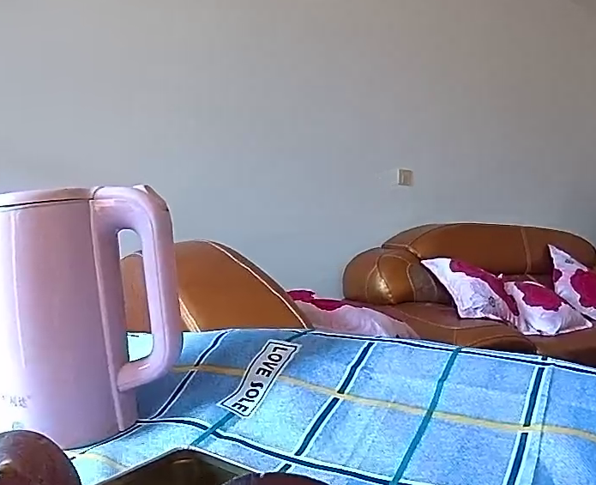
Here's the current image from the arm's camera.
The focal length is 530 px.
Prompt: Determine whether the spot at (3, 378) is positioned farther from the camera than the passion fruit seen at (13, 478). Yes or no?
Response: Yes

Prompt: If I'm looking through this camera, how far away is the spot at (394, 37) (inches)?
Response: 111.1 inches

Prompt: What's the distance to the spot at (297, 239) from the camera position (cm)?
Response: 260.7 centimetres

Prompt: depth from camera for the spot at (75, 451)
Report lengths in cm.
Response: 37.6 centimetres

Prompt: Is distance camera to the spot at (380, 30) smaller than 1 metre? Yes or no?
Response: No

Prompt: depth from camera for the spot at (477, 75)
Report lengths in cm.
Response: 309.0 centimetres

